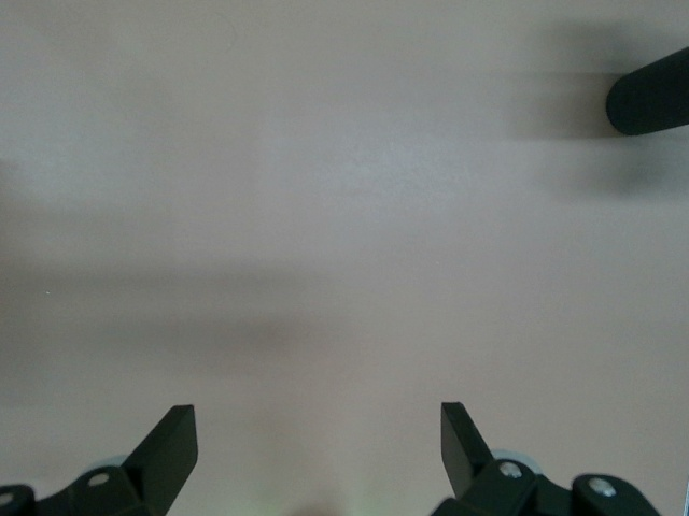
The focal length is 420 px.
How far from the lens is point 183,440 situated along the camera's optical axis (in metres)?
0.147

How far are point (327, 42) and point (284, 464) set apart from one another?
2.269ft

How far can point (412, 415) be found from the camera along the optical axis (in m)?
0.709

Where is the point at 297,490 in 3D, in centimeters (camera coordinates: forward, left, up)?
(71.9, 8.6, -40.2)

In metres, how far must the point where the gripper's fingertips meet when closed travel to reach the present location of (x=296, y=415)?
0.579

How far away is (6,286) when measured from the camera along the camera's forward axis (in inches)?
25.72

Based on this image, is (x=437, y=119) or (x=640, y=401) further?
(x=640, y=401)

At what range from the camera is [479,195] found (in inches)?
26.18

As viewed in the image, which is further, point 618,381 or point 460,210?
point 618,381

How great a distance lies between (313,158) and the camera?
0.647m

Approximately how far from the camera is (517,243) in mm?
678

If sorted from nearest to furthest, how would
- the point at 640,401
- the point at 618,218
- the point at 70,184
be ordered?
the point at 70,184, the point at 618,218, the point at 640,401

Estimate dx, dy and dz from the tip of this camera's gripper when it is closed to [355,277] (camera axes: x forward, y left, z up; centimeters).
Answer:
(51.0, -2.5, 3.0)

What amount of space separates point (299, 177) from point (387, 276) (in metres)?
0.210

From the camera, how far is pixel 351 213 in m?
0.661

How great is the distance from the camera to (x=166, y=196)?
25.40 inches

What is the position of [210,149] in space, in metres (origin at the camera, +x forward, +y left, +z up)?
(0.639, 0.210, 0.169)

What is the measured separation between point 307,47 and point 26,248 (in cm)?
53.7

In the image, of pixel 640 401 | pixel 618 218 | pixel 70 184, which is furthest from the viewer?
pixel 640 401

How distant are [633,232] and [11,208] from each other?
3.264ft

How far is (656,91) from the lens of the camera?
1.783ft

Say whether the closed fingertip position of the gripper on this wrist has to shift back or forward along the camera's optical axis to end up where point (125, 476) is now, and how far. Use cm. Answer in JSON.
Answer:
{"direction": "back", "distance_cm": 5.5}

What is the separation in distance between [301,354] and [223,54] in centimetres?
48.3

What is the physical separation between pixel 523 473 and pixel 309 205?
1.900ft

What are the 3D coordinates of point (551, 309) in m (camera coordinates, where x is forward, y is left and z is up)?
(0.694, -0.342, -0.083)

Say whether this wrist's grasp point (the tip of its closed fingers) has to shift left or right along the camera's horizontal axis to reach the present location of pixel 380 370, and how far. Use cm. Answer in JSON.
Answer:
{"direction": "right", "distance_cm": 6.6}
